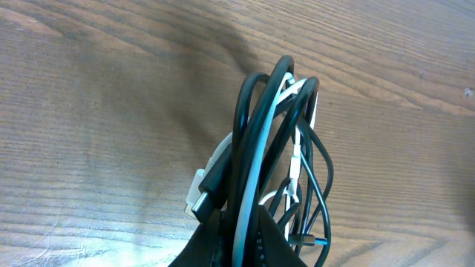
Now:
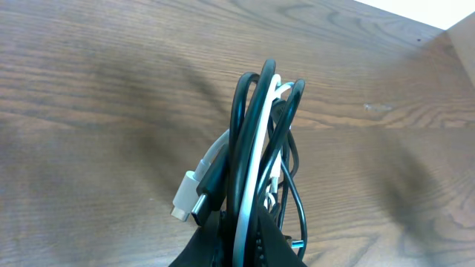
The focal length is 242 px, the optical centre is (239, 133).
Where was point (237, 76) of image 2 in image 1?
[325, 27]
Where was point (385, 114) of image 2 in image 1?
out of view
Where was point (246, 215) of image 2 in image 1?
moved
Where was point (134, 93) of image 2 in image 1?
[212, 27]
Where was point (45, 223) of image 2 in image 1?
[112, 146]
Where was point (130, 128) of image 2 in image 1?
[203, 65]
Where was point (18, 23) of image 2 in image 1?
out of view
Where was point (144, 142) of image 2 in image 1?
[215, 83]
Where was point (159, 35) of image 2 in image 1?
out of view
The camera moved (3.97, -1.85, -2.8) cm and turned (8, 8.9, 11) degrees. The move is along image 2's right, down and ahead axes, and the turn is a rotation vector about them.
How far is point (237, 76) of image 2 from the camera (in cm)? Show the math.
In image 1: (325, 27)
Lens distortion: small
With the camera's turn undone = (325, 27) rotated by (-8, -8.9, -11) degrees = (265, 58)
Parallax in x = 265 - 237 = 28 px
Pixels from centre = 265 - 239 = 26 px
Depth = (focal length * move right - pixels from centre * move ahead) / parallax = (242 * 3.97 - 26 * (-2.8)) / 28 = (960.74 - (-72.8)) / 28 = 1033.54 / 28 = 36.9 cm
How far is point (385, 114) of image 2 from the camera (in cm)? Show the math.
In image 1: out of view, so can't triangulate
Depth by eye ~ 49.5 cm
